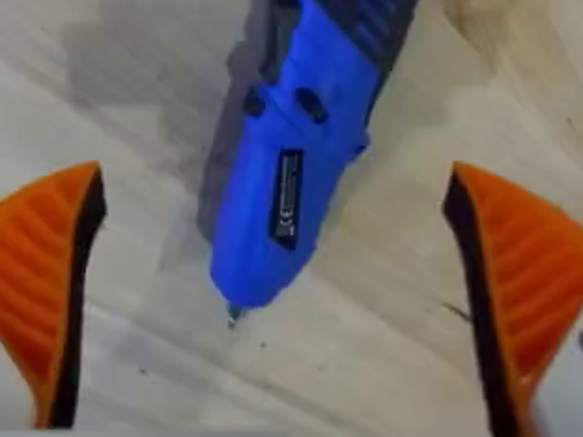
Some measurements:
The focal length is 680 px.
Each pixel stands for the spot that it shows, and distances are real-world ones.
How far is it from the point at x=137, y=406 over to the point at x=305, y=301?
approximately 127 mm
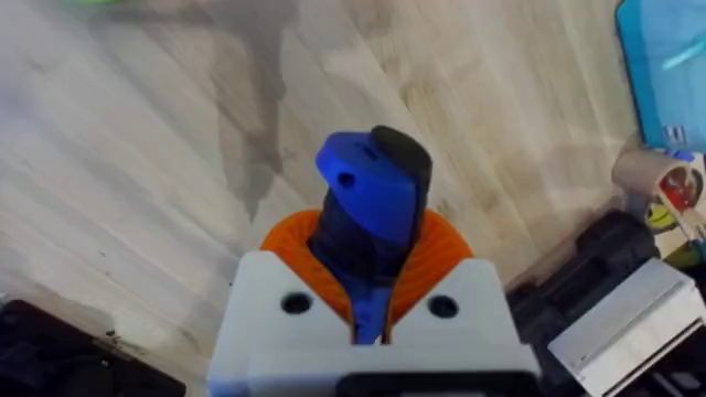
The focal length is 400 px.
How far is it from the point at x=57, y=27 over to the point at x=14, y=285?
approximately 232 mm
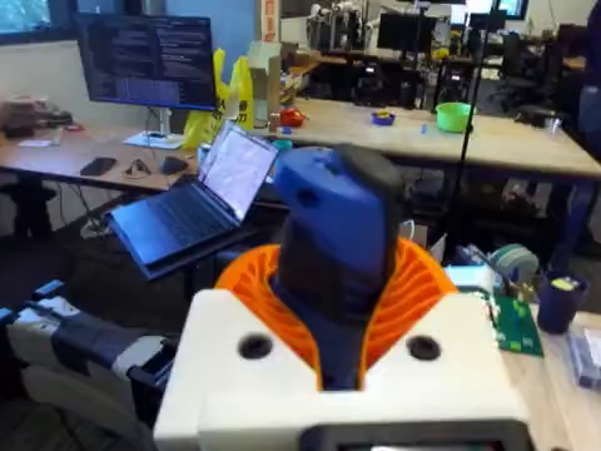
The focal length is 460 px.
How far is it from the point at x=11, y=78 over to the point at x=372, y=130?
approximately 1881 mm
